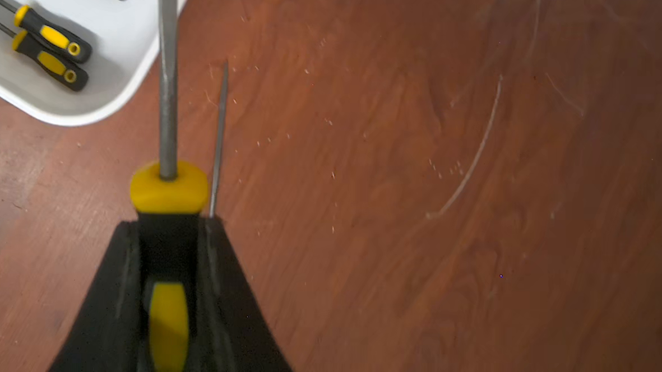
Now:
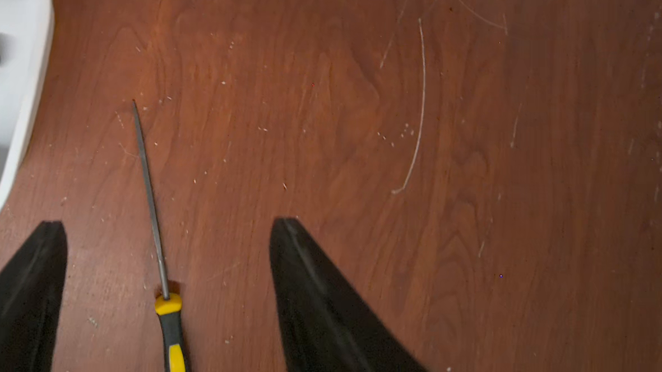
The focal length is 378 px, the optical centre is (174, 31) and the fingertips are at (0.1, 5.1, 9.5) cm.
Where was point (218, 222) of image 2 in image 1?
[268, 183]
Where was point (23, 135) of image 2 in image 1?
[150, 62]
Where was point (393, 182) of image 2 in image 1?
[430, 207]
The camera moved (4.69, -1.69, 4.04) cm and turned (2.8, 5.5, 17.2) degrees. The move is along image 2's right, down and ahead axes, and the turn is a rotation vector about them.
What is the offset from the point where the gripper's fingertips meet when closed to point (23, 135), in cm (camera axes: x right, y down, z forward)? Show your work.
Match in image 1: (150, 62)
Lens distortion: small
Corrected for the turn = (150, 62) rotated by (-2.8, -5.5, -17.2) degrees = (127, 92)
Parallax in x = 127 - 23 = 104 px
Pixels from centre = 127 - 174 = -47 px
Depth = (focal length * move right - pixels from centre * move ahead) / parallax = (378 * 4.69 - (-47) * 4.04) / 104 = (1772.82 - (-189.88)) / 104 = 1962.7 / 104 = 18.9 cm
Right of the camera: about -7.5 cm
Down from the camera: about 4.8 cm
Offset = (right, down, depth) - fingertips = (-7.5, 4.8, 18.9) - (0.1, 5.1, 9.5) = (-7.6, -0.3, 9.4) cm
Would closing now pinch that exact spot? no
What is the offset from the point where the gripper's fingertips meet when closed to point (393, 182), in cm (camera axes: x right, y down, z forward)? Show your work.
Match in image 1: (430, 207)
Lens distortion: small
Corrected for the turn = (430, 207) rotated by (-2.8, -5.5, -17.2) degrees = (425, 142)
Parallax in y = 142 - 182 = -40 px
Pixels from centre = 142 - 31 = 111 px
Depth = (focal length * move down - pixels from centre * move ahead) / parallax = (378 * (-1.69) - 111 * 4.04) / (-40) = (-638.82 - 448.44) / (-40) = -1087.26 / (-40) = 27.2 cm
Right of the camera: about 15.8 cm
Down from the camera: about 10.2 cm
Offset = (right, down, depth) - fingertips = (15.8, 10.2, 27.2) - (0.1, 5.1, 9.5) = (15.7, 5.1, 17.7) cm
Would closing now pinch that exact spot? no
